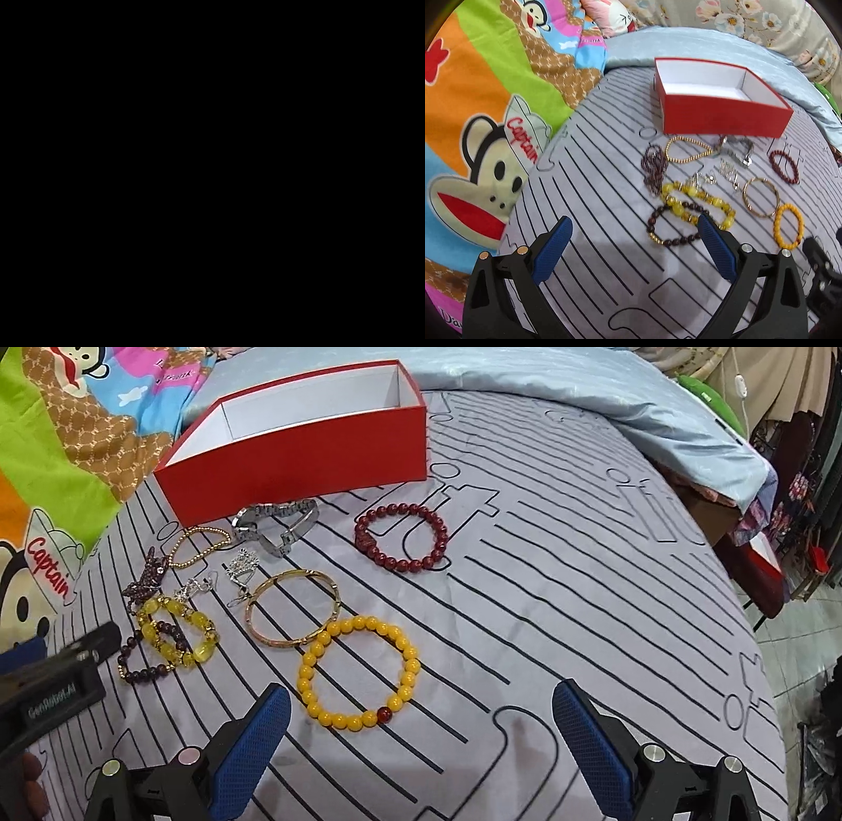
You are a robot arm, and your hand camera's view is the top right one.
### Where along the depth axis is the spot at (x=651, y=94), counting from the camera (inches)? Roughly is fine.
That's 12 inches.

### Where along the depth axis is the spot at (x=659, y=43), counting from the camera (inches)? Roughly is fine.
That's 18 inches.

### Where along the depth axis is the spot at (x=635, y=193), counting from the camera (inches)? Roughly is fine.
That's 7 inches.

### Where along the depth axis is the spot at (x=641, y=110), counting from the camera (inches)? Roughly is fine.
That's 10 inches.

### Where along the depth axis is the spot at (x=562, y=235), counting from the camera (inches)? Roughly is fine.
That's 4 inches.

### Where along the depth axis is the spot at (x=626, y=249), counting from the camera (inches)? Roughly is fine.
That's 6 inches.

